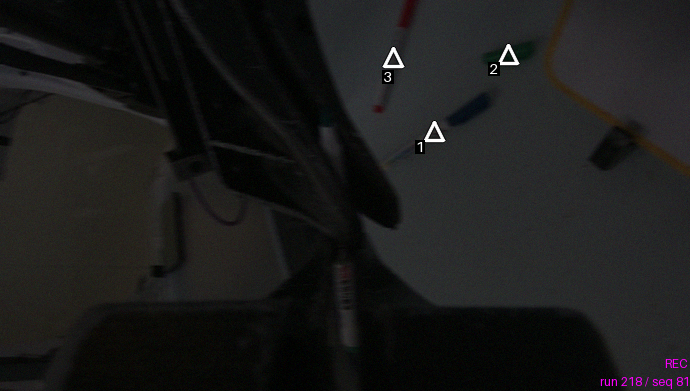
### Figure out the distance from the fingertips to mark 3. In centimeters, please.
My estimate: 31.1cm.

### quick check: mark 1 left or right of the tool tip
right

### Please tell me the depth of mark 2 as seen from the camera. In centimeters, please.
Mark 2 sits about 30.6cm away.

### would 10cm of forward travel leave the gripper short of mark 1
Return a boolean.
True

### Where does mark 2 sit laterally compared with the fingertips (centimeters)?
Looks like 14.2cm to the right.

